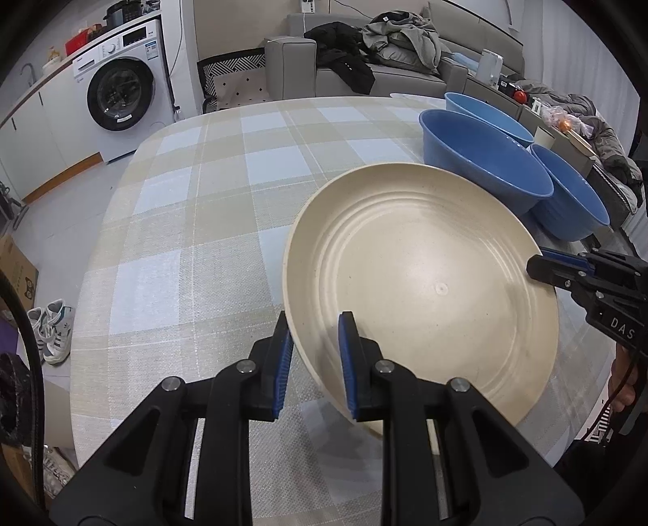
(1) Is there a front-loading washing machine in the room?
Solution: Yes, there is a white one with a dark round door.
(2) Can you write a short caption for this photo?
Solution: Black gripper jaws reach toward a cream plate on a table, with blue bowls behind it.
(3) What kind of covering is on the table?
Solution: A checked tablecloth
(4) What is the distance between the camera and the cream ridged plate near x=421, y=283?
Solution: The cream ridged plate near x=421, y=283 sits about 183 mm away.
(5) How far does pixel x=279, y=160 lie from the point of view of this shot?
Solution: 355 mm, roughly.
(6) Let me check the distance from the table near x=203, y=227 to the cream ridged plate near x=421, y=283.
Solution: About 239 mm.
